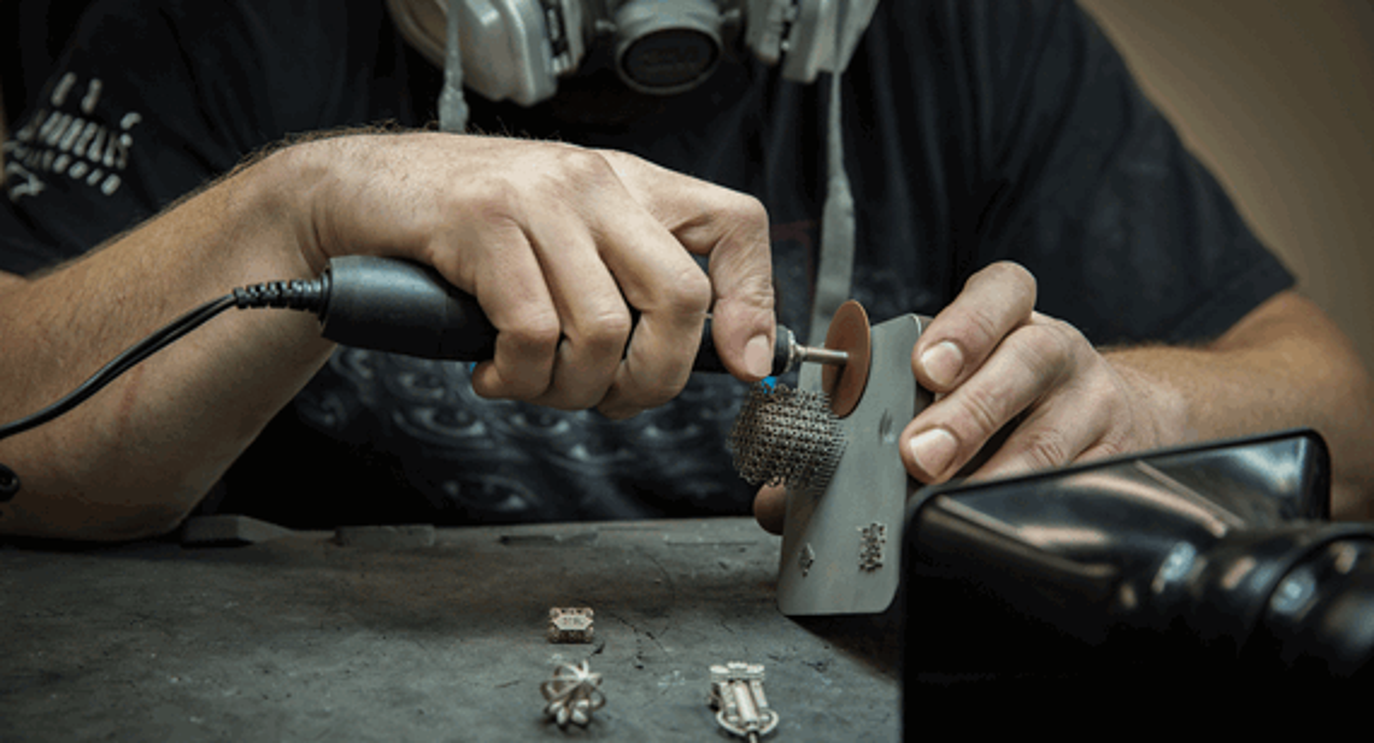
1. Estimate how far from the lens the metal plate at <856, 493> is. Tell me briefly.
34.7 centimetres.
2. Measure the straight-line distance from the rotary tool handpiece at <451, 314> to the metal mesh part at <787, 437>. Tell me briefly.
Approximately 11.7 centimetres.
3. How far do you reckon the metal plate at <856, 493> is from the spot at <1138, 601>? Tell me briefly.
Best guess: 13.3 centimetres.
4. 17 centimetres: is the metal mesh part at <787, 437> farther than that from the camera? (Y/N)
Y
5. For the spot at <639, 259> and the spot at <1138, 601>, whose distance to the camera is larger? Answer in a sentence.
The farther one is the spot at <639, 259>.
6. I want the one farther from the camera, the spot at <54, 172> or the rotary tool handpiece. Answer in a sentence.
It's the spot at <54, 172>.
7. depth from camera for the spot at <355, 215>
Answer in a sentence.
The depth is 35.6 centimetres.
